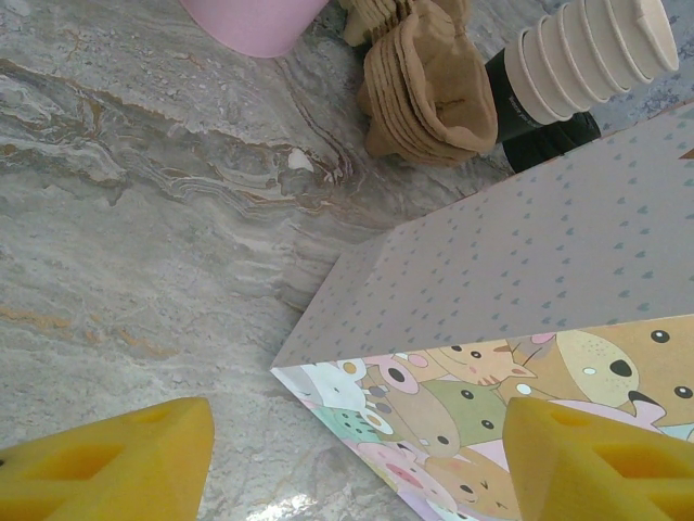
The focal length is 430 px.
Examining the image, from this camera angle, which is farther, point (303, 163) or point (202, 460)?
point (303, 163)

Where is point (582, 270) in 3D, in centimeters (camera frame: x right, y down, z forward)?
(7.3, 0.3, 13.4)

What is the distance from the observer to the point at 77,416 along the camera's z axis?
201 millimetres

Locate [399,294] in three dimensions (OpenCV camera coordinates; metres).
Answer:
(0.023, 0.016, 0.206)

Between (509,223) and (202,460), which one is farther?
(509,223)

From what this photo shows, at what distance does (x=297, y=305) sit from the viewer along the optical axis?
0.953ft

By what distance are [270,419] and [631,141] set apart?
0.23 meters

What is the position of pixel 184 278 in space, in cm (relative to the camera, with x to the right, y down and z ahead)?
(-9.8, 1.0, 24.8)

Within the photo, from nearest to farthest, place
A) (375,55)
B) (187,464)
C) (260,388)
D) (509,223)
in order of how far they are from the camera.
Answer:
(187,464) < (509,223) < (260,388) < (375,55)

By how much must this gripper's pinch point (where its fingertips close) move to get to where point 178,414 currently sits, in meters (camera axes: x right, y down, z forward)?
(-0.034, -0.006, -0.013)

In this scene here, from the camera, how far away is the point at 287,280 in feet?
0.95

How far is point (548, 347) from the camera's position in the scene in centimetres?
13.0

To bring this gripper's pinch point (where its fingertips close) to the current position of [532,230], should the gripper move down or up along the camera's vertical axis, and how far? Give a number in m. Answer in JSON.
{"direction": "up", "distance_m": 0.047}

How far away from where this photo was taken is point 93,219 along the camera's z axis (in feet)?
0.74

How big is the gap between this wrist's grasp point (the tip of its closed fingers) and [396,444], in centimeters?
15.3

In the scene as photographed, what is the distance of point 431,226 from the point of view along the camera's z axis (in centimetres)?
23.5

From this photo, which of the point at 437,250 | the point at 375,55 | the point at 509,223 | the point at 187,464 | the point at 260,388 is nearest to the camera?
the point at 187,464

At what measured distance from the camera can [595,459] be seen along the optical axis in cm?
6.3

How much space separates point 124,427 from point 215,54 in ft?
0.94

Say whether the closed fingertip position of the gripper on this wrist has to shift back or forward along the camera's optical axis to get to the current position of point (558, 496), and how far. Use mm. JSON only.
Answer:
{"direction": "back", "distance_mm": 24}

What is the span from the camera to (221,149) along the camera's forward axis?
0.28 m

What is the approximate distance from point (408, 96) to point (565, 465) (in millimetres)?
281

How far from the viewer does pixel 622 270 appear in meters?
0.12

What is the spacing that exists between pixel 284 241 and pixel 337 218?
0.175 ft

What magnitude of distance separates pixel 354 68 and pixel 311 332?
257 millimetres

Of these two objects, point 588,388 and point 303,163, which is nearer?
point 588,388

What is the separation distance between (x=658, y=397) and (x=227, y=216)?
0.779 feet
